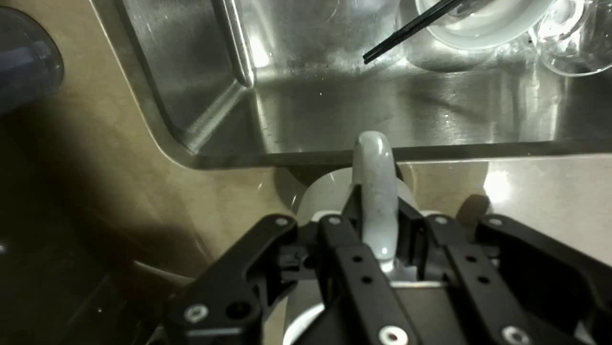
Give me the range from the camera to the spot at pixel (129, 199). Answer in a sentence. Answer: The camera is 32.7 centimeters from the spot at pixel (129, 199).
Range to the spot at pixel (48, 209)? Answer in a sentence. Answer: Its depth is about 32.9 centimeters.
Depth to the spot at pixel (453, 233), please. Tell me briefly. Answer: 11.6 centimeters from the camera.
Of the spot at pixel (371, 304) and the spot at pixel (74, 261), which has the smaller depth? Tell me briefly. Answer: Closer: the spot at pixel (371, 304)
